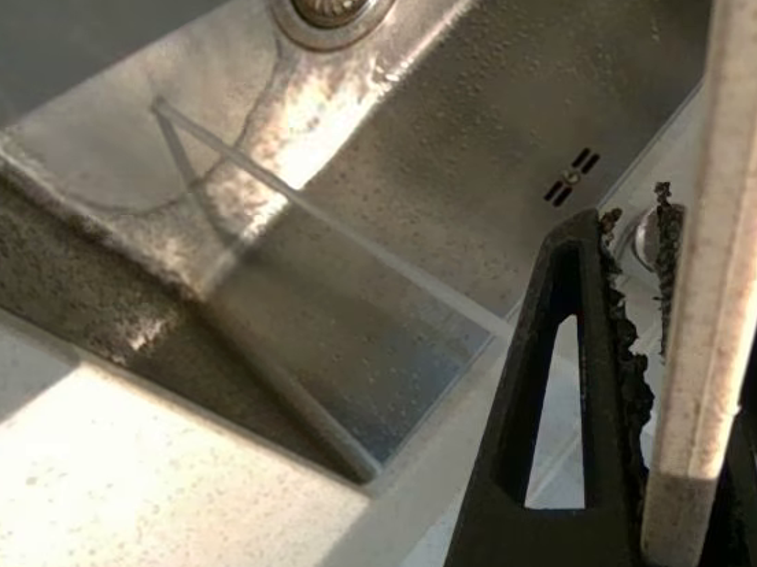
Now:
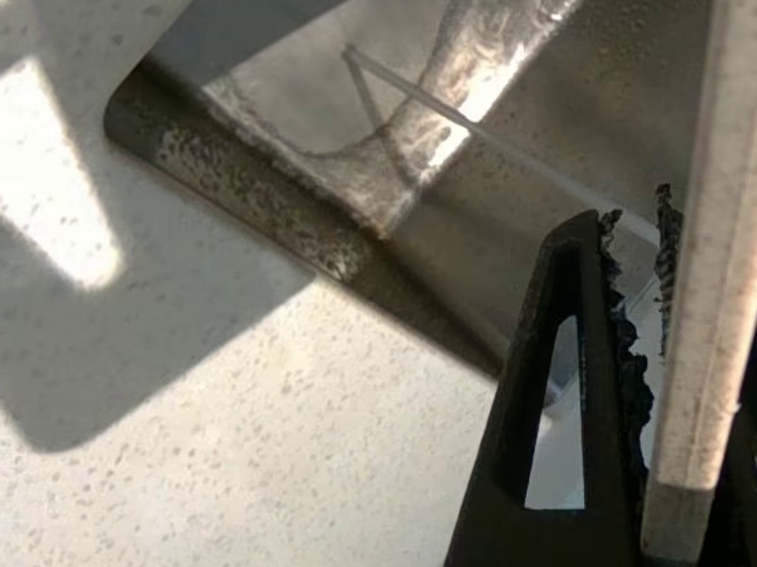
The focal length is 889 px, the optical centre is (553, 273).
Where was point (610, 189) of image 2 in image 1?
[441, 255]
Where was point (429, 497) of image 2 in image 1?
out of view
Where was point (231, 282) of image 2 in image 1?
out of view
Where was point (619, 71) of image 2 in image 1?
[454, 135]
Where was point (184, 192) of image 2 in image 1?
out of view
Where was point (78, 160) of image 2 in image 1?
out of view
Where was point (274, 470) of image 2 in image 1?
out of view
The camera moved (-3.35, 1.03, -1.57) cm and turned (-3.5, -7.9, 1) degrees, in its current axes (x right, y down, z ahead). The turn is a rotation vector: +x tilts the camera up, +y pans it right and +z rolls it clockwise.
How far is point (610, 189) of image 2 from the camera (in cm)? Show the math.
In image 1: (441, 255)
Lens distortion: small
With the camera's turn undone = (441, 255) rotated by (3.5, 7.9, -1) degrees = (563, 202)
Shift in x = 563 - 610 = -47 px
Pixels from centre = 563 - 553 = 10 px
Depth = (focal length * move right - pixels from centre * move ahead) / shift = (889 * (-3.35) - 10 * (-1.57)) / (-47) = (-2978.15 - (-15.7)) / (-47) = -2962.45 / (-47) = 63.0 cm
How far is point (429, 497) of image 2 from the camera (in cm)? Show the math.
In image 1: out of view, so can't triangulate
Depth ~ 51.2 cm
